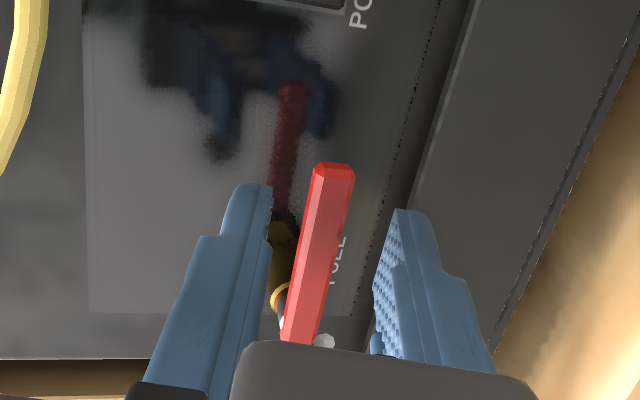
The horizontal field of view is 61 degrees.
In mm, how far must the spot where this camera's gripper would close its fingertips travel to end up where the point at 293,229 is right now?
56

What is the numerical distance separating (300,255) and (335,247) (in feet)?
0.037

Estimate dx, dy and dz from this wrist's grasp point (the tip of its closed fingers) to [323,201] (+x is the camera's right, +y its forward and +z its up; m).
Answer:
(-0.001, 0.000, 0.010)

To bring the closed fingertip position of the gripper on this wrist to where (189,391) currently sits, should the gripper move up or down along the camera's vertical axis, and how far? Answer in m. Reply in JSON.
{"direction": "down", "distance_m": 0.019}

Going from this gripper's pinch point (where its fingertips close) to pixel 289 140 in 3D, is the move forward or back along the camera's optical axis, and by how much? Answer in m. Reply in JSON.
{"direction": "forward", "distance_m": 0.035}

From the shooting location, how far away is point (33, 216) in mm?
190

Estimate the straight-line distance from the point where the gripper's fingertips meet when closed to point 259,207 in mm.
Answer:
27

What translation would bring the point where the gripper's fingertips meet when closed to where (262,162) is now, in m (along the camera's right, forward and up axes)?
(-0.022, 0.037, 0.024)

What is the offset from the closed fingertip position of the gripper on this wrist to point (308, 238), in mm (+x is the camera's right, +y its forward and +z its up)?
(-5, 7, -1)

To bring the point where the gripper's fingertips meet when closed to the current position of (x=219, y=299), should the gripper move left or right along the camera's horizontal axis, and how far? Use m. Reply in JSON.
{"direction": "left", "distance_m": 0.021}

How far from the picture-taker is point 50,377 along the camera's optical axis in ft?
0.800

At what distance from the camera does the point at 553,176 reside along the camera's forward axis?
0.205 metres

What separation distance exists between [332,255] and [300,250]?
0.010 m

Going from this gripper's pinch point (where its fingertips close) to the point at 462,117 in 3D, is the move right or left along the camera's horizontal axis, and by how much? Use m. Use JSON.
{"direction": "right", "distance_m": 0.047}

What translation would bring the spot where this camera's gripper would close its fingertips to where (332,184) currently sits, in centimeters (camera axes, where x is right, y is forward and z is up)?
(0.2, -0.2, 1.5)

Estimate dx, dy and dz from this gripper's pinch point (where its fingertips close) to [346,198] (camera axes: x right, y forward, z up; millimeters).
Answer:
(6, 1, 11)

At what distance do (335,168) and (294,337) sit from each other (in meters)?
0.064

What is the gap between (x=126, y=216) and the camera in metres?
0.196

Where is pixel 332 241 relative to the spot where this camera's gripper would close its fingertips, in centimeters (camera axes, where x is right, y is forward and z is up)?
(0.2, 0.9, -0.2)

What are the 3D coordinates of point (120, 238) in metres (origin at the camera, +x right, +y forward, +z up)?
(-0.074, 0.200, -0.014)
